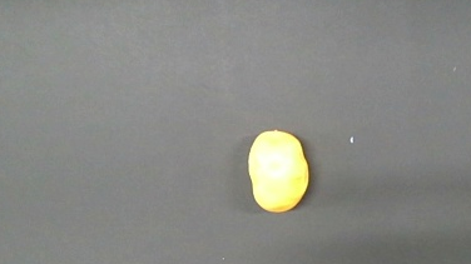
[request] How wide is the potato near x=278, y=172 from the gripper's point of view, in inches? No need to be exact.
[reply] 3 inches
